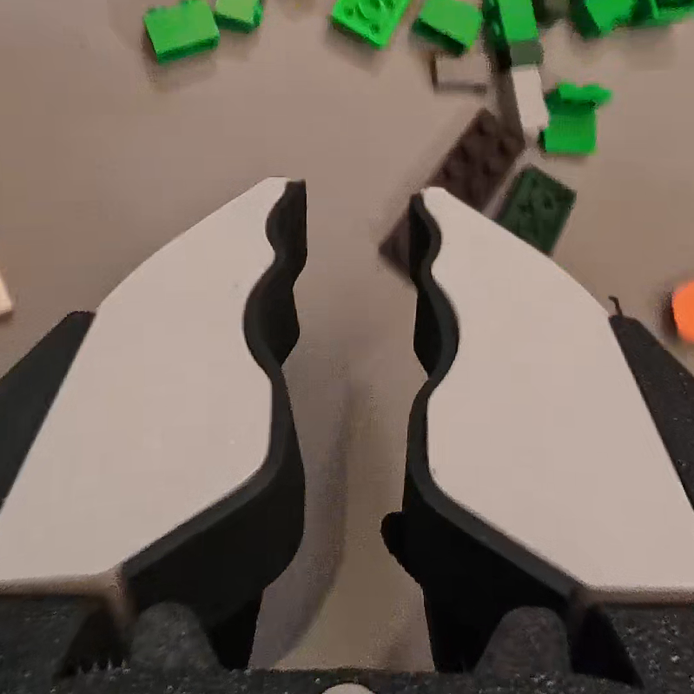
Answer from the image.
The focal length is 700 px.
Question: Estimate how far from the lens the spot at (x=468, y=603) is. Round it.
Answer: 3 in or so.

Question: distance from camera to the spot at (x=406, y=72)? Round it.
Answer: It's roughly 7 in from the lens.

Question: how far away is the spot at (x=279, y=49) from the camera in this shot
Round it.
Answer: The spot at (x=279, y=49) sits about 7 in away.

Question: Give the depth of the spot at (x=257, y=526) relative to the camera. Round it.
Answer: 3 in.

